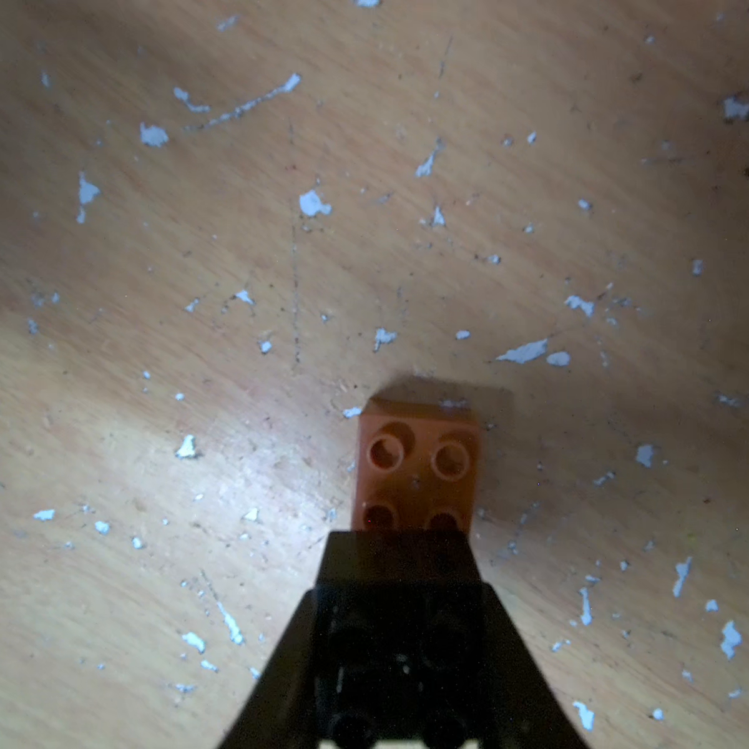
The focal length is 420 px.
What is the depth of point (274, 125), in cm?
12.0
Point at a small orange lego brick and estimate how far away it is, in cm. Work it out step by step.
Pixel: (421, 443)
Edges: (357, 463), (476, 472)
Size in pixels = √((476 − 357)² + (472 − 463)²) = 119 px
Actual size ≈ 2.9 cm
Distance from the camera = focal length × actual size / size in pixels = 420 × 2.9 / 119 = 10.2 cm
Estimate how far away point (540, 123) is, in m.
0.116
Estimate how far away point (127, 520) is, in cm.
13.6
